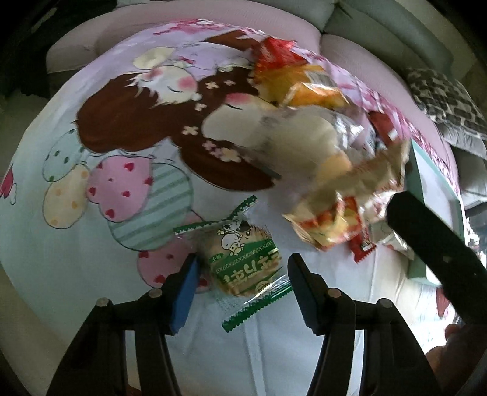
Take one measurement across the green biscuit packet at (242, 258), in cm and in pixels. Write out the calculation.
Actual size ≈ 4.5 cm
Edge pixels: (210, 275), (274, 243)
Apparent size = √((274 − 210)² + (275 − 243)²) = 72 px
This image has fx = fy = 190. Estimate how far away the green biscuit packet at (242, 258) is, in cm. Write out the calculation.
Depth = focal length × actual size / apparent size = 190 × 4.5 / 72 = 11.9 cm
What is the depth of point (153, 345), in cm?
4.4
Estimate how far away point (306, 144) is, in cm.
12.0
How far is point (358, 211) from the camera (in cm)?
10.1
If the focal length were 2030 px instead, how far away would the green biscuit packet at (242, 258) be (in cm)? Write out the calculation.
Depth = focal length × actual size / apparent size = 2030 × 4.5 / 72 = 126.9 cm
